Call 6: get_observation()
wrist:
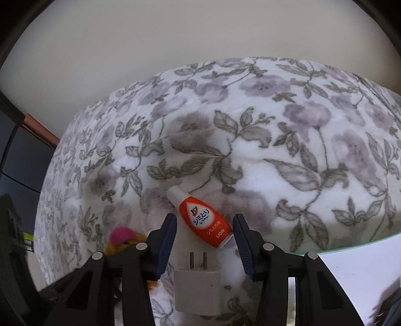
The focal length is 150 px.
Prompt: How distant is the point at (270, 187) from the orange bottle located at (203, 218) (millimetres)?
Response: 68 mm

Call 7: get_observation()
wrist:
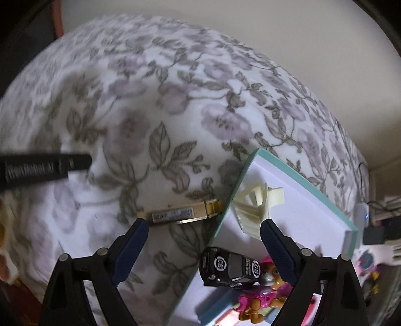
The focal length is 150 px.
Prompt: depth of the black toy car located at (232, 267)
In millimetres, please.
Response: 107 mm

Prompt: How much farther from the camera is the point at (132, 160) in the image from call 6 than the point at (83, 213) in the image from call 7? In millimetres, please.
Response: 78 mm

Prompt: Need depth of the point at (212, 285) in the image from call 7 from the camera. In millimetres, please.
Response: 100 mm

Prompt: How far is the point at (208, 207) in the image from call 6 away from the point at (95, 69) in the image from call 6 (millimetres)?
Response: 541 mm

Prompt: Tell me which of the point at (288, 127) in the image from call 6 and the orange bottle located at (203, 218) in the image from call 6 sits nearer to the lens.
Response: the orange bottle located at (203, 218) in the image from call 6

